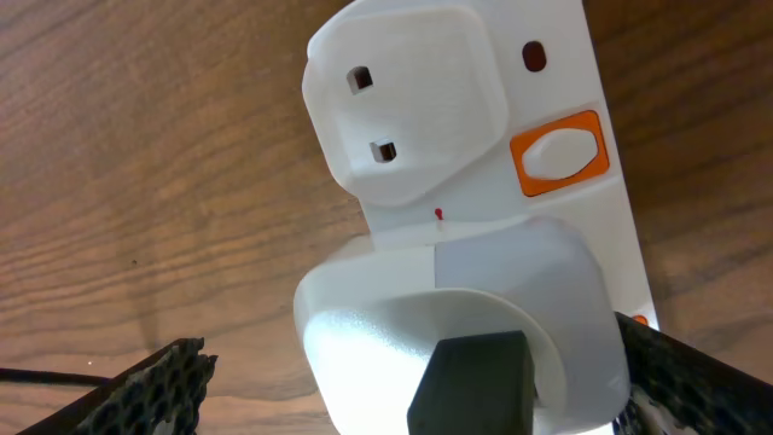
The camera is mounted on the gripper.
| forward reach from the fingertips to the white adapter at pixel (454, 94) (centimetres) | 2.1 |
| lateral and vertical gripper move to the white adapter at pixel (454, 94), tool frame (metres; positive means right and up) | (0.016, 0.059) |
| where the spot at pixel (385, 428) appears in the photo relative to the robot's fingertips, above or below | below |
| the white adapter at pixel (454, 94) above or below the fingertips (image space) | above |
